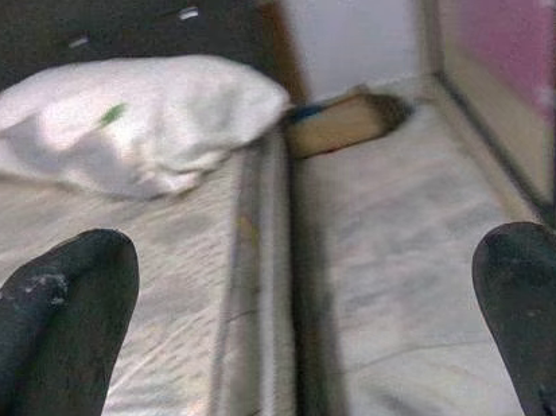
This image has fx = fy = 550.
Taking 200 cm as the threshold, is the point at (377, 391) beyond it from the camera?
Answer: No
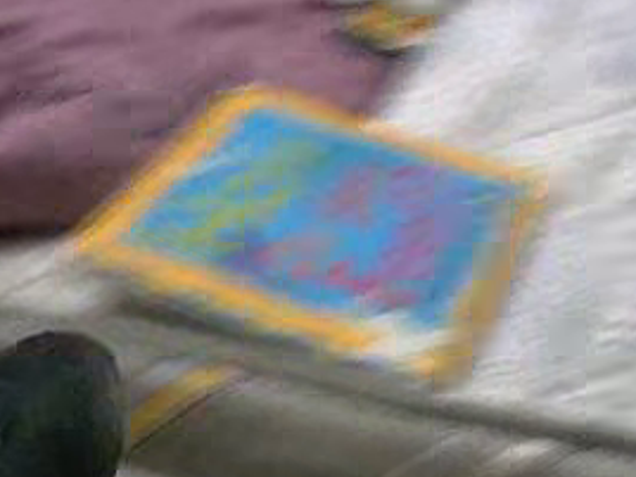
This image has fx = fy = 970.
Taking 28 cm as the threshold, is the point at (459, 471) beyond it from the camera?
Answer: Yes
